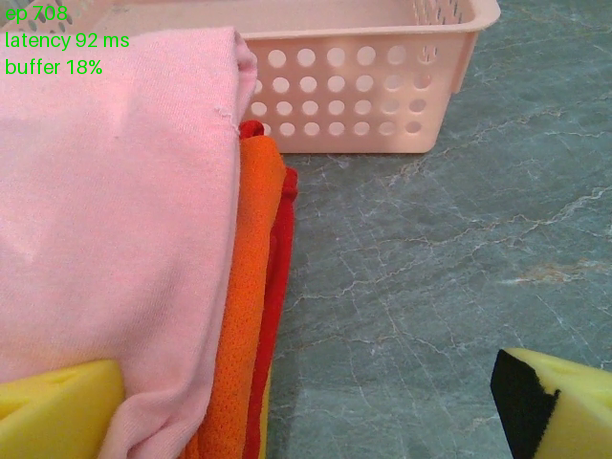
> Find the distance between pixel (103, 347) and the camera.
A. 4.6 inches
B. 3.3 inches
B
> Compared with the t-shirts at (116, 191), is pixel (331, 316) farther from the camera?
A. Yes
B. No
A
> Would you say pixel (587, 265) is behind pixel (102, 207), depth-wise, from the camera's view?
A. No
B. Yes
B
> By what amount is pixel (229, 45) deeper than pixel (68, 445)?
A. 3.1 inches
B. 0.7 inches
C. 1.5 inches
C
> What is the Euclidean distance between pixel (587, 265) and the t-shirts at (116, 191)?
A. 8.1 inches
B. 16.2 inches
A
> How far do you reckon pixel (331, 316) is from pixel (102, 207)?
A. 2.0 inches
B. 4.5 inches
B
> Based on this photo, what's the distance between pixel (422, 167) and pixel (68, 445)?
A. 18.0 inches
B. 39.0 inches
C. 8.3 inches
C
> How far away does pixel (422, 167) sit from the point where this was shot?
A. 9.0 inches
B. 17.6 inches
A
